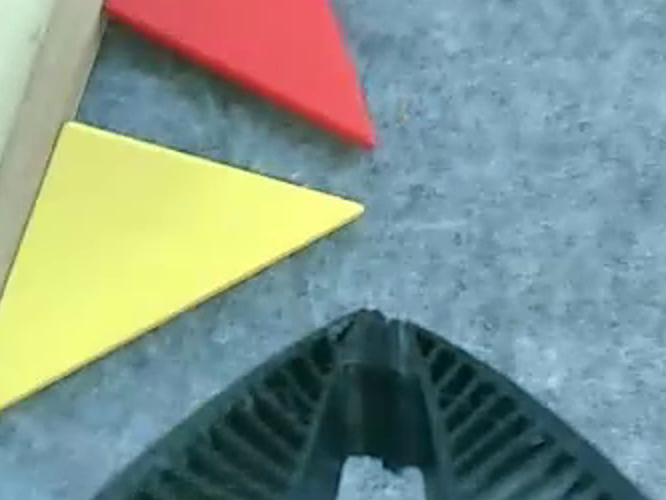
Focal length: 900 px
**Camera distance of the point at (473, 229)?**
20.9 centimetres or so.

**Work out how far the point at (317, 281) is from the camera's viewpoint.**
Somewhere near 20.9 centimetres.

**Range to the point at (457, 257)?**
Its depth is about 20.9 centimetres.

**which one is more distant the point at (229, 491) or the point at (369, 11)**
It would be the point at (369, 11).

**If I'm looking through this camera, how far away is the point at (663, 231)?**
20.9 centimetres.

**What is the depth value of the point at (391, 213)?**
That's 20.9 centimetres.

